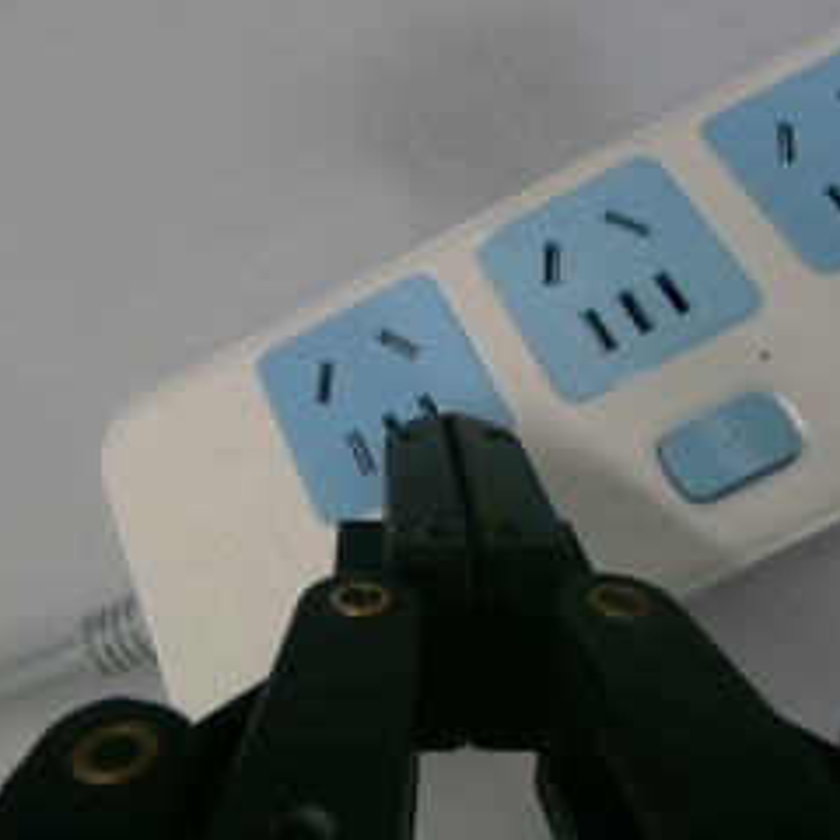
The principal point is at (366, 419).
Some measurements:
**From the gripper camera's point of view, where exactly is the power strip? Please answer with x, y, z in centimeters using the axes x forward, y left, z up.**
[11.4, -6.1, 1.6]

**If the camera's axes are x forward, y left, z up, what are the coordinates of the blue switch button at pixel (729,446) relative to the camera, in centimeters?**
[10.8, -5.2, -0.4]

